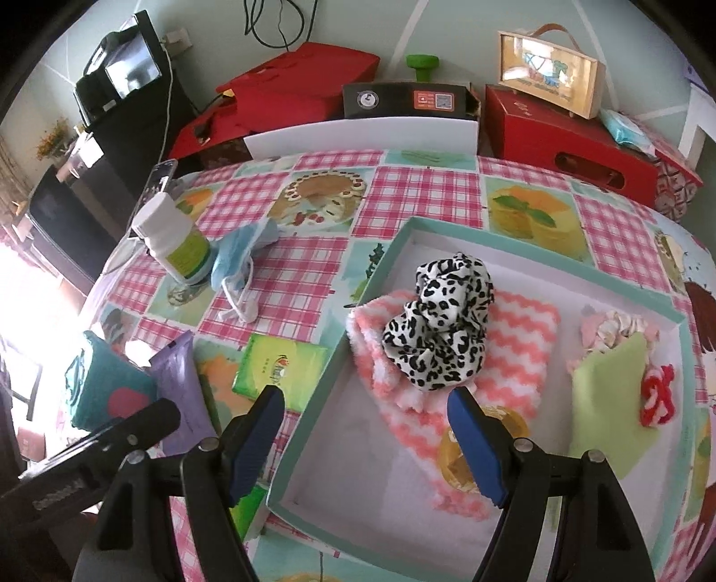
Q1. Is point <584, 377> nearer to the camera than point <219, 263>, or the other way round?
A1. Point <584, 377>.

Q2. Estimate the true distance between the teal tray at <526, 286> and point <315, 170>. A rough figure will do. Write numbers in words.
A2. Eleven inches.

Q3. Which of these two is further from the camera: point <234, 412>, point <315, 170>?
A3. Point <315, 170>.

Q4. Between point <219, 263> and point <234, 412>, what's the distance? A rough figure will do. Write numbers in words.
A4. Five inches.

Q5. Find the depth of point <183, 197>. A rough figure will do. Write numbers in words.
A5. Fifteen inches.

